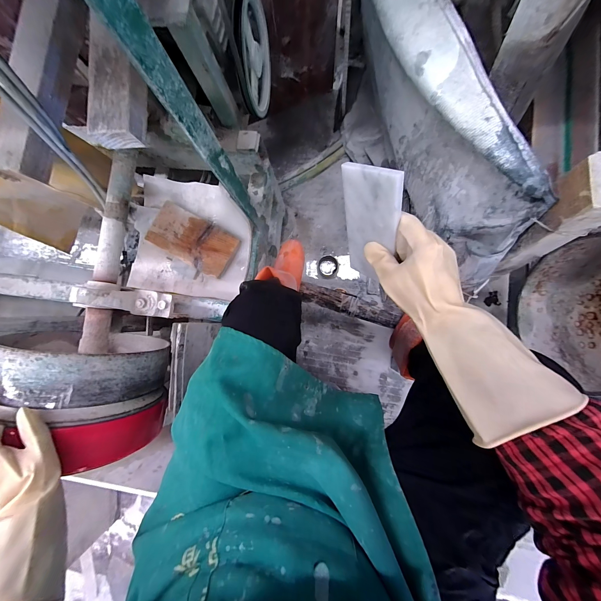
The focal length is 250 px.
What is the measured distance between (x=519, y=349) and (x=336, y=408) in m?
0.278

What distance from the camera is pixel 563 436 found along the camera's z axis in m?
0.194

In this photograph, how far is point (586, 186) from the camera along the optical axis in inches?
12.61

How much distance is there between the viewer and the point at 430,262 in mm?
248

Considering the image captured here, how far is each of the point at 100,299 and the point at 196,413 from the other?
0.975ft

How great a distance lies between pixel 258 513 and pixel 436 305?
0.959ft

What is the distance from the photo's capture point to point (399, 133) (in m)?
0.666

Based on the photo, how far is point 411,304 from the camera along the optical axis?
263 millimetres

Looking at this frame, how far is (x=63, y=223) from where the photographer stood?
32.51 inches

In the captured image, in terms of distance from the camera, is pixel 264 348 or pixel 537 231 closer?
pixel 264 348

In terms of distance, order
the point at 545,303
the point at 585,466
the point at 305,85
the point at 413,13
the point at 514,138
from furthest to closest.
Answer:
the point at 305,85, the point at 545,303, the point at 413,13, the point at 514,138, the point at 585,466

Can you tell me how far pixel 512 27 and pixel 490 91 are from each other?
0.634 feet

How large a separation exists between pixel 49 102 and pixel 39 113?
0.311 ft

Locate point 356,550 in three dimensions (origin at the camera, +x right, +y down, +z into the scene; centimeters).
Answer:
(5.8, 26.1, 26.6)

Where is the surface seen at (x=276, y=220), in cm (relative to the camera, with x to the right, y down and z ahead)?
(-8.5, -28.8, 91.7)

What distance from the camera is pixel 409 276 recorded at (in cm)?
25.9

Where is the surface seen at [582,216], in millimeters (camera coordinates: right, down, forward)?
(366, -110, 330)

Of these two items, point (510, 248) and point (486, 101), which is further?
point (510, 248)

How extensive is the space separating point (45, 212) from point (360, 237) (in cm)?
98.3

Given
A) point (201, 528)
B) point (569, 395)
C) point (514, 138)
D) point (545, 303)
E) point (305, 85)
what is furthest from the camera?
point (305, 85)

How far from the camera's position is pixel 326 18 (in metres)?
0.798

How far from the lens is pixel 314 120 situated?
110.0 centimetres

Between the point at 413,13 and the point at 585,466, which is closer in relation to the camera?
the point at 585,466
